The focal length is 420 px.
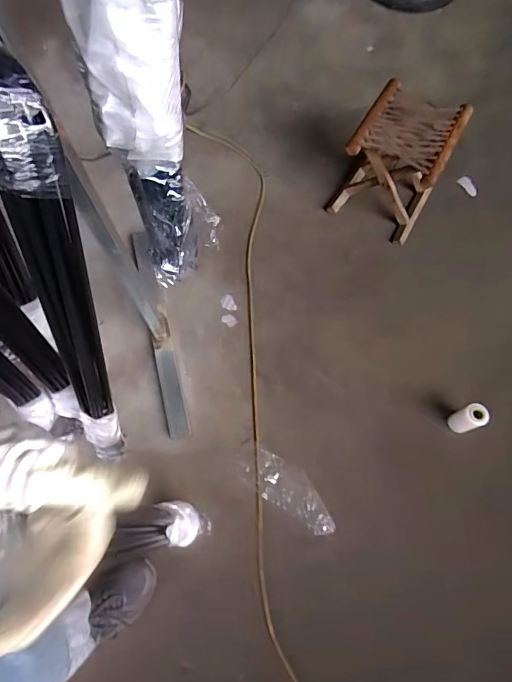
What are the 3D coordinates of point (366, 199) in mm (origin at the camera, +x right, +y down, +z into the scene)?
(313, -402, 1191)

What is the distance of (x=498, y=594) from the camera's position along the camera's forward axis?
89.6cm

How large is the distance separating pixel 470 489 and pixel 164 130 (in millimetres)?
1006

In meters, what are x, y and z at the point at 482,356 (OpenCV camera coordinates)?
(0.496, 0.034, 0.920)

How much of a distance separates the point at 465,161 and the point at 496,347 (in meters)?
0.653

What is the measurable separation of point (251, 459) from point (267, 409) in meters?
0.125

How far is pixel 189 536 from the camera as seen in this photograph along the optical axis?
30.38 inches

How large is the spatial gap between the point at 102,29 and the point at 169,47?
0.045m

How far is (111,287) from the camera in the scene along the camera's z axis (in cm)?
112.9

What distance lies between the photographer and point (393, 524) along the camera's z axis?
3.203 ft

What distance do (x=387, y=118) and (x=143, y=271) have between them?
734mm

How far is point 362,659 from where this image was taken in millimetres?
858

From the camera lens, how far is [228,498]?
0.966 m

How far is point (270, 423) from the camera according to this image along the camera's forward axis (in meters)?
1.024

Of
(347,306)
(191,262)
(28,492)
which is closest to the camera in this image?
(28,492)

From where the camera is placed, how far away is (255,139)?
1275mm

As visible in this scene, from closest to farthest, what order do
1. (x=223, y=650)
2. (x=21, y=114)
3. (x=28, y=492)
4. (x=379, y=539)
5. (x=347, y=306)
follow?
(x=28, y=492)
(x=21, y=114)
(x=223, y=650)
(x=379, y=539)
(x=347, y=306)

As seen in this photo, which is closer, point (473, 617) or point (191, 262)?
point (191, 262)

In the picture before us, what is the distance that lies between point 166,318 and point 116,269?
182mm

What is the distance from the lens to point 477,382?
95.3cm

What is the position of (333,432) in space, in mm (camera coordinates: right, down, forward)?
(187, 223, 1017)

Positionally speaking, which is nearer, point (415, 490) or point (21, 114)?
point (21, 114)

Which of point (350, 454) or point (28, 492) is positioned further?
point (350, 454)
